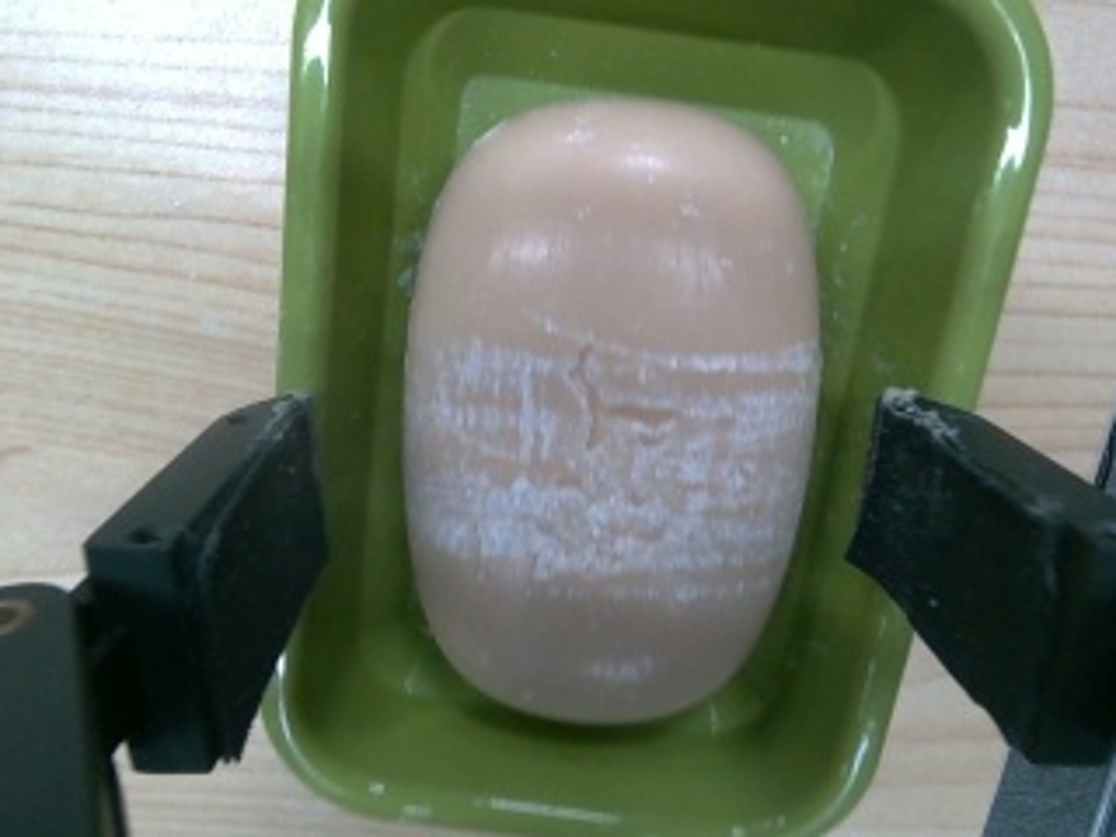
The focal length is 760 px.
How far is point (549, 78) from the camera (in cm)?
11.6
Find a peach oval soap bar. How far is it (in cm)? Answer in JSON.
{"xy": [612, 409], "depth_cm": 8.4}
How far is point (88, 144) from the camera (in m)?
0.128
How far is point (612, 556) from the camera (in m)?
0.087
